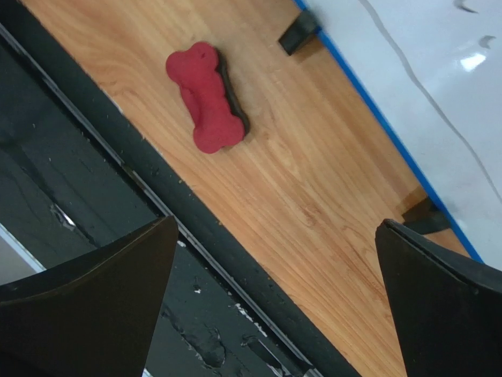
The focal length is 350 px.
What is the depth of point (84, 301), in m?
0.079
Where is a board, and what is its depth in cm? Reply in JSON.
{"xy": [483, 69], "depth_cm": 17.2}
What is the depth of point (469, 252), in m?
0.237
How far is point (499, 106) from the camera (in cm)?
17.8
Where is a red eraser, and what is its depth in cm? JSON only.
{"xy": [192, 64], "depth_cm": 23.5}
